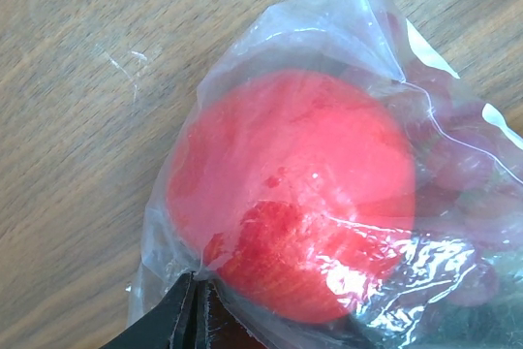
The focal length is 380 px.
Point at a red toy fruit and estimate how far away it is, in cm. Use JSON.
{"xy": [289, 193], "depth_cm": 10.2}
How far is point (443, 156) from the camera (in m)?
0.148
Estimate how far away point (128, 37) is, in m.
0.142
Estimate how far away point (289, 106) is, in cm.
10.7
